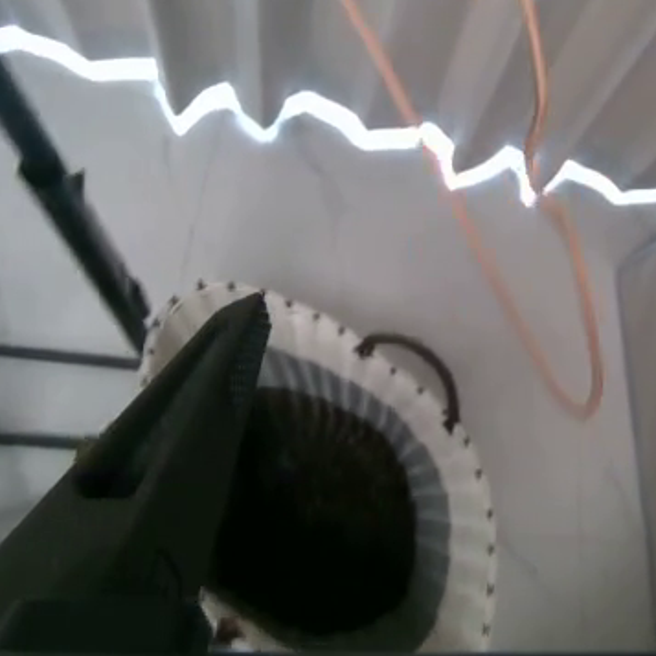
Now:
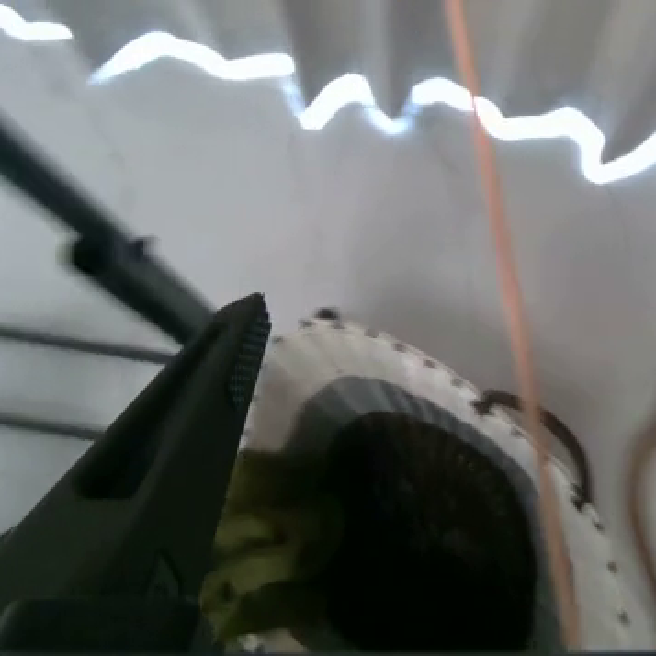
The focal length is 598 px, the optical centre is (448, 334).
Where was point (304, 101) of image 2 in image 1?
[174, 107]
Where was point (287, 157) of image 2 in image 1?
[159, 158]
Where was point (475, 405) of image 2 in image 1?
[357, 350]
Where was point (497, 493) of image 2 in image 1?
[375, 459]
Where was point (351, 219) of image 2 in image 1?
[226, 218]
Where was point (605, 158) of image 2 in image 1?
[458, 169]
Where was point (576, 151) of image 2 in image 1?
[433, 161]
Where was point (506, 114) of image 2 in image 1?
[368, 127]
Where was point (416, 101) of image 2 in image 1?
[287, 113]
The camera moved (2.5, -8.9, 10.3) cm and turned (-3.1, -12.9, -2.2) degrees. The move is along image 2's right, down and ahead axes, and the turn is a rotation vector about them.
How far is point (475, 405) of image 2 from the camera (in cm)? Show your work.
Match in image 1: (357, 350)
Lens distortion: small
Without the rotation = (357, 350) rotated by (3.1, 12.9, 2.2) degrees = (492, 317)
Parallax in y = 317 - 405 = -88 px
Pixels from centre = 317 - 334 = -17 px
Depth = (focal length * move down - pixels from centre * move ahead) / parallax = (598 * (-8.9) - (-17) * 10.3) / (-88) = (-5322.2 - (-175.1)) / (-88) = -5147.1 / (-88) = 58.5 cm
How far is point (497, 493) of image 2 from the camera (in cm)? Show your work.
Match in image 1: (375, 459)
Lens distortion: small
Without the rotation = (375, 459) rotated by (3.1, 12.9, 2.2) degrees = (506, 425)
Parallax in y = 425 - 493 = -68 px
Pixels from centre = 425 - 334 = 91 px
Depth = (focal length * move down - pixels from centre * move ahead) / parallax = (598 * (-8.9) - 91 * 10.3) / (-68) = (-5322.2 - 937.3) / (-68) = -6259.5 / (-68) = 92.1 cm
